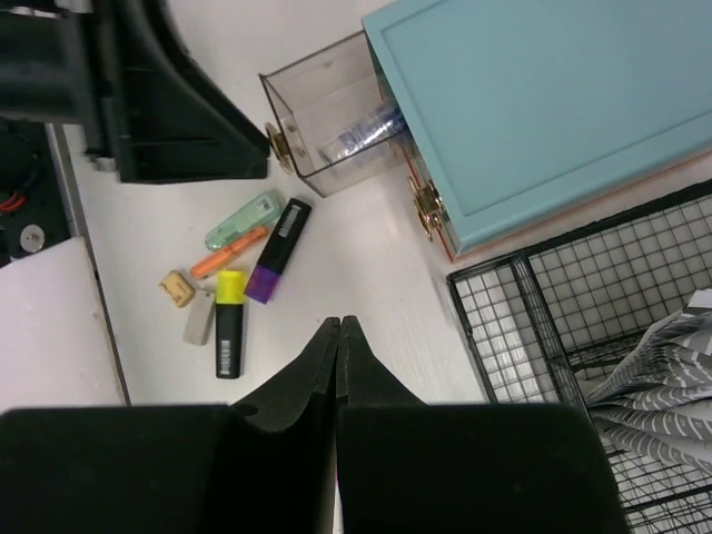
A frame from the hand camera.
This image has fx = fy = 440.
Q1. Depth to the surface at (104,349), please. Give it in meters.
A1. 0.455 m

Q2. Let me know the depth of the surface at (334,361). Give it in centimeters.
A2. 10.3 cm

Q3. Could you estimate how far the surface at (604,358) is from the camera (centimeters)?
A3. 37.2 cm

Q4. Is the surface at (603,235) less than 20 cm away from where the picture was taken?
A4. No

